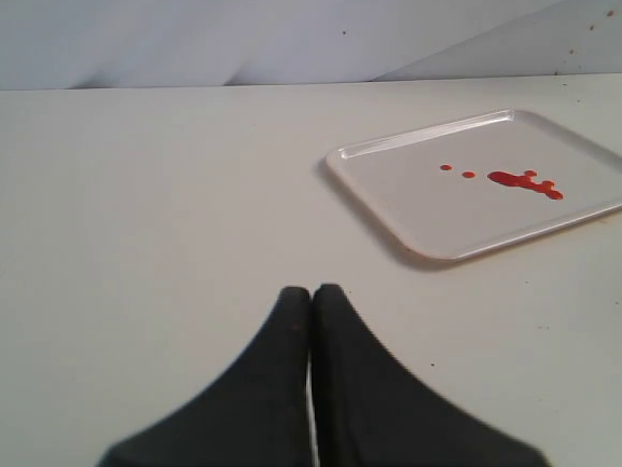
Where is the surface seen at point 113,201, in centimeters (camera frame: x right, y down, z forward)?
(-17.0, -2.8, 45.7)

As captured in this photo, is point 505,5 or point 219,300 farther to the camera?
point 505,5

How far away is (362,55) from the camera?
668mm

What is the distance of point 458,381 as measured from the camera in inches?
12.09

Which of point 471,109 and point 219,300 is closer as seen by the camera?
point 219,300

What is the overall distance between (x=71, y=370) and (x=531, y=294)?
0.29 metres

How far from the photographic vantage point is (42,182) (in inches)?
18.89

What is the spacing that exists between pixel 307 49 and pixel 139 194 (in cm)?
30.8

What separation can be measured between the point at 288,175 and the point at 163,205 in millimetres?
116

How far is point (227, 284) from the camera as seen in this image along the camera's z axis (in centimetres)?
37.2

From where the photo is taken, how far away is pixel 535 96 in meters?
0.64

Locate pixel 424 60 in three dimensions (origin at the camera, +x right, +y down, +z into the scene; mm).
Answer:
(148, -225, 684)

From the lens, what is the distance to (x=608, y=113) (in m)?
0.60

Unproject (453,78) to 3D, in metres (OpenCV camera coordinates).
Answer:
(0.192, -0.209, 0.708)

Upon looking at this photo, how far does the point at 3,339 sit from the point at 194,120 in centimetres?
32.5

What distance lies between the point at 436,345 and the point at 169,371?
15.9cm

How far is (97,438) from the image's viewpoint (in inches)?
11.05

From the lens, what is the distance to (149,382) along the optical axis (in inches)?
12.12

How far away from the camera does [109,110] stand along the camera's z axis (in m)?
0.61

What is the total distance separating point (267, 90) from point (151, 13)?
159 millimetres

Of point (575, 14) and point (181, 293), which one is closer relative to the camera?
point (181, 293)

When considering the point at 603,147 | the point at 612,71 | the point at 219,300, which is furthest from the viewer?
the point at 612,71

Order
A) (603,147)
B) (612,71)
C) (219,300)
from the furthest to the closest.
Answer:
(612,71), (603,147), (219,300)
